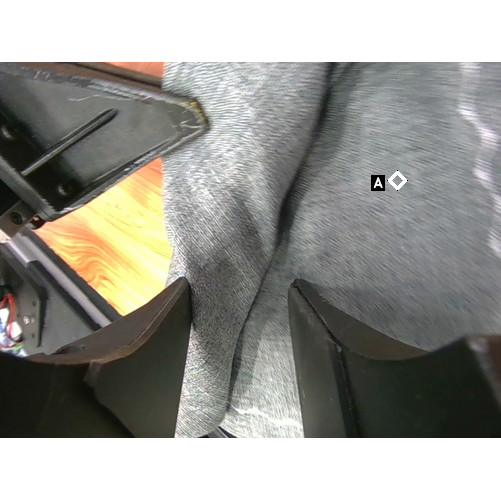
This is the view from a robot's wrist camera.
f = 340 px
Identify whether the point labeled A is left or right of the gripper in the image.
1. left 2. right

2

